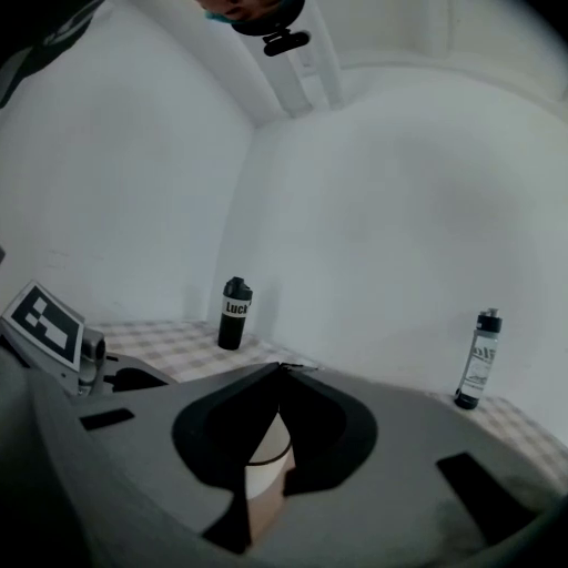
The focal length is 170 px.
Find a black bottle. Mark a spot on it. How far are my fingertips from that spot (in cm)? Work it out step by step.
Where the fingertips would meet: at (268, 359), depth ≈ 10.7 cm
Black bottle: at (237, 315), depth ≈ 47.4 cm
Forward = object depth - fingertip depth = 47.4 - 10.7 = 36.7 cm
Right of the fingertips ≈ -11.2 cm
Down from the fingertips ≈ 4.8 cm
Straight-line distance = √(forward² + right² + down²) = √(36.7² + (-11.2)² + 4.8²) = 38.7 cm
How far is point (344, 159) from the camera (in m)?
0.547
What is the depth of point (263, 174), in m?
0.721
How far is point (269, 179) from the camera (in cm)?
70.1
